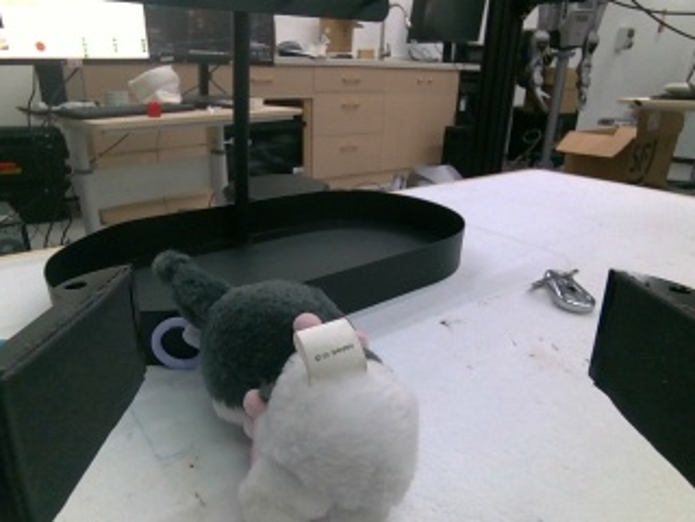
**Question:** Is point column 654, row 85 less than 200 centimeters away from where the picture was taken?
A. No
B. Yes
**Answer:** A.

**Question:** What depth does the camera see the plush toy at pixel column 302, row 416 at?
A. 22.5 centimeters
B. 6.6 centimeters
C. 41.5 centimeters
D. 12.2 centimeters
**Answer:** D.

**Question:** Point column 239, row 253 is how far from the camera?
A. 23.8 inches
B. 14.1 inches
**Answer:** B.

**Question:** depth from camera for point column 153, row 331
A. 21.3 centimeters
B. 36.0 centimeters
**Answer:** A.

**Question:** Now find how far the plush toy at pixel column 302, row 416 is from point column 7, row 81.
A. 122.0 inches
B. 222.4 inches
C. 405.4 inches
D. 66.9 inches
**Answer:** A.

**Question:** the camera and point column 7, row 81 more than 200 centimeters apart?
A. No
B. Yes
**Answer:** B.

